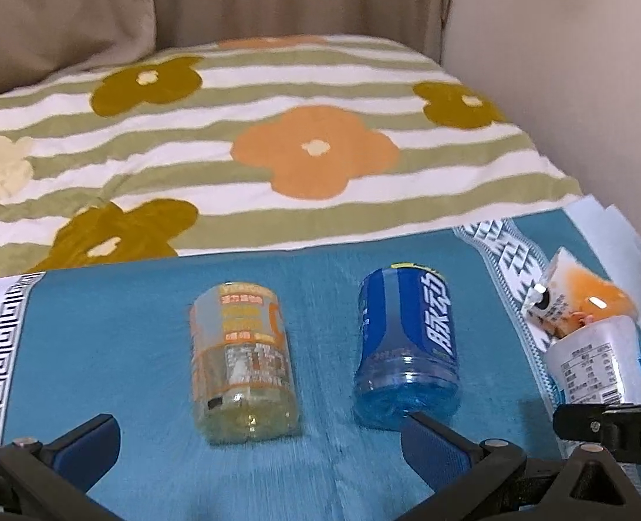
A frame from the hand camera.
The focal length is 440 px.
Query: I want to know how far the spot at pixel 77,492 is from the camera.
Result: Around 6.4 centimetres.
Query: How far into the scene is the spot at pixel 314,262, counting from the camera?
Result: The depth is 34.6 centimetres.
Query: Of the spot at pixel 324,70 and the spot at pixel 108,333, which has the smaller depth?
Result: The spot at pixel 108,333 is closer.
